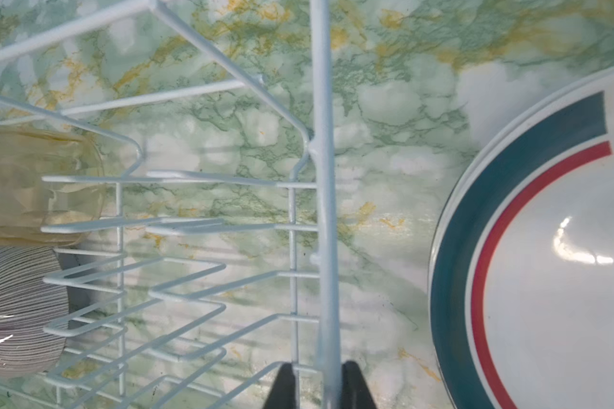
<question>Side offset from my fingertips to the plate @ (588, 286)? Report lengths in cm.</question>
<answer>12.2 centimeters to the right.</answer>
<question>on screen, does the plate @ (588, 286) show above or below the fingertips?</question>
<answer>Above.</answer>
